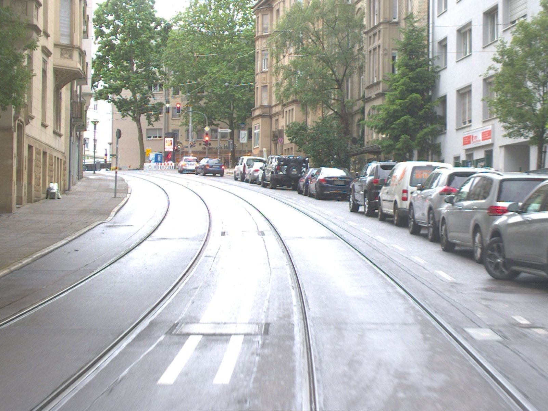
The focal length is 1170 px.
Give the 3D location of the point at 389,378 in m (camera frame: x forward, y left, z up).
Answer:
(9.04, -0.89, -1.33)

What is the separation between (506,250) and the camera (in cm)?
1804

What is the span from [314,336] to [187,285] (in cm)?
544

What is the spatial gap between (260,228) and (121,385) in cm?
2189

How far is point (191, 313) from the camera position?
1312 cm

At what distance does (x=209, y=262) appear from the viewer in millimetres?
20235

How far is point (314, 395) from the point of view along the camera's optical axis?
8329mm

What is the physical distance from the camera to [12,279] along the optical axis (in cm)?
1754

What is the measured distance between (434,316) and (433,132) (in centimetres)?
4583

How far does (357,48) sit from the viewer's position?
7445 centimetres

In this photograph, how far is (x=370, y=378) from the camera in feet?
29.9

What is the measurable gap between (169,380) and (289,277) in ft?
28.5

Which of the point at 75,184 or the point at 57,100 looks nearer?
the point at 57,100

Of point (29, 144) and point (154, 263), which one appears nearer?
point (154, 263)

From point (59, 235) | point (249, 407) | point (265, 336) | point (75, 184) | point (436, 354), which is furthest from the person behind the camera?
point (75, 184)

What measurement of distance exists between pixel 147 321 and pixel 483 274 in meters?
7.41

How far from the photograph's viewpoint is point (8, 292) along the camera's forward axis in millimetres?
15749

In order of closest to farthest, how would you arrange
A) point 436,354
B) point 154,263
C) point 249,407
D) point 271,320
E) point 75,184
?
point 249,407
point 436,354
point 271,320
point 154,263
point 75,184

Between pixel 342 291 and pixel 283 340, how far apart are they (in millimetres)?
4807

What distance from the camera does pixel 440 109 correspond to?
58.9 metres

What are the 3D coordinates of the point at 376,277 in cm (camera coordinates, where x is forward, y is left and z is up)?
(1742, -152, -107)

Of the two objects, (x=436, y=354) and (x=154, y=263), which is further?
(x=154, y=263)

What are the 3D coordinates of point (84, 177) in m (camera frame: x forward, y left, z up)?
(62.56, 10.09, 1.49)
